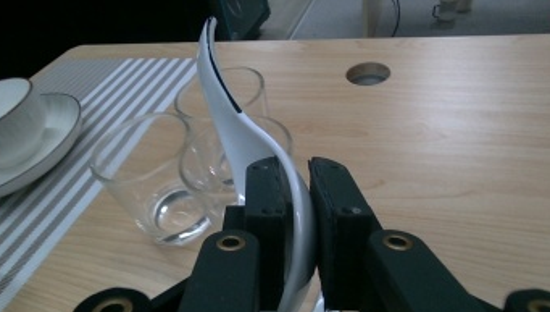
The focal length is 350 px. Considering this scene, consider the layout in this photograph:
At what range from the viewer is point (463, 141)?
1.014 ft

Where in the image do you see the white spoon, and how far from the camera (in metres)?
[236, 125], 0.132 metres

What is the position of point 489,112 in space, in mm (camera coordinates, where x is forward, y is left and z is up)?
(330, -198, 40)

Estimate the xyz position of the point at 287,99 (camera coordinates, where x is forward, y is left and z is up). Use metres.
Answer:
(0.402, -0.014, 0.064)

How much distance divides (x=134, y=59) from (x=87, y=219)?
32.5 centimetres

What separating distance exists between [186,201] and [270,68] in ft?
0.850

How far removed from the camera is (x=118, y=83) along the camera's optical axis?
506 mm

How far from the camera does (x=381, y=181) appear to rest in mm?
292

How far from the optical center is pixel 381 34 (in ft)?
5.983

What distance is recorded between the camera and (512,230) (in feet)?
0.793

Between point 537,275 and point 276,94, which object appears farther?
point 276,94

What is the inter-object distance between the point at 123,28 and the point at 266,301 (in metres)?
1.593

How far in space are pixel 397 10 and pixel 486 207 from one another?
201.2 cm

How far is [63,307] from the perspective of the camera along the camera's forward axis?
10.05 inches

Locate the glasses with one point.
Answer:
(166,180)

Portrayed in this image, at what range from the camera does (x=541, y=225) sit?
0.241 meters

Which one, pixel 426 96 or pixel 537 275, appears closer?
pixel 537 275

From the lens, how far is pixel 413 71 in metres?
0.396

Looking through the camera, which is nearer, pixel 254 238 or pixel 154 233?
pixel 254 238
